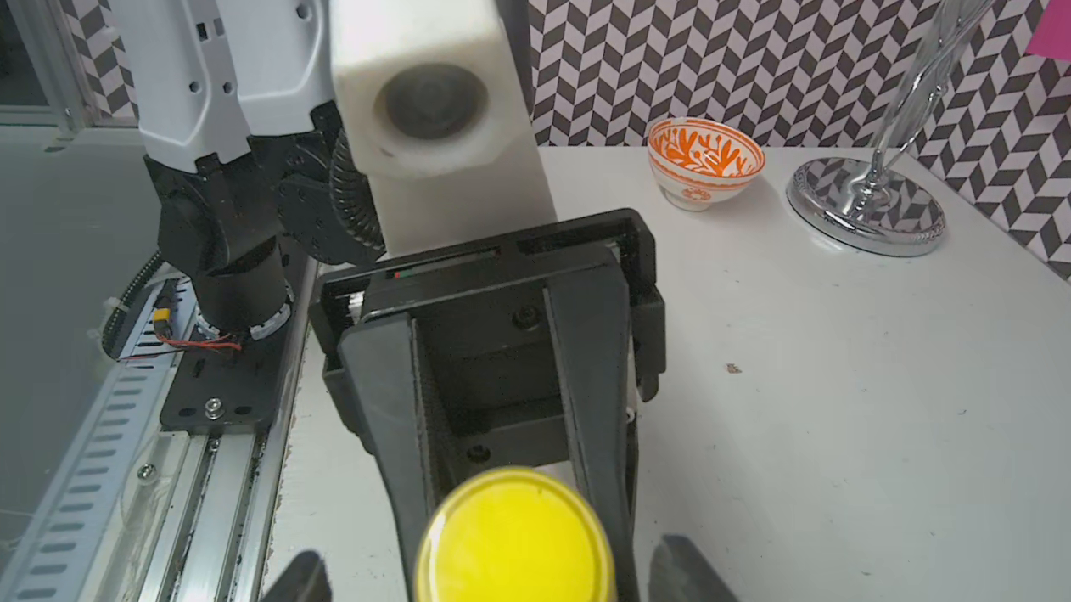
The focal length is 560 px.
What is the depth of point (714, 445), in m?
0.392
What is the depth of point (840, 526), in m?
0.355
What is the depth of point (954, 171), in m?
0.678
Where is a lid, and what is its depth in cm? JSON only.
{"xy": [514, 571], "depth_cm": 9.2}
